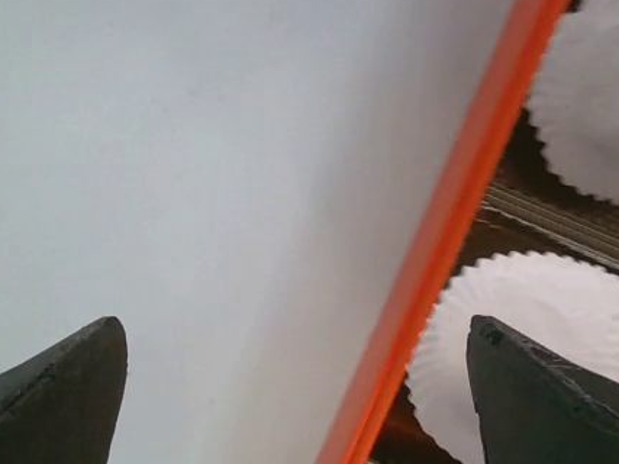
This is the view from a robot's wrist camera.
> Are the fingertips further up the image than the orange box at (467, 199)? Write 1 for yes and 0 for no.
0
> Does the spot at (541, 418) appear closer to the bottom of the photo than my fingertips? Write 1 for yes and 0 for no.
1
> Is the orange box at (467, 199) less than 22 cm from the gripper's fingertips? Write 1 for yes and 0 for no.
1
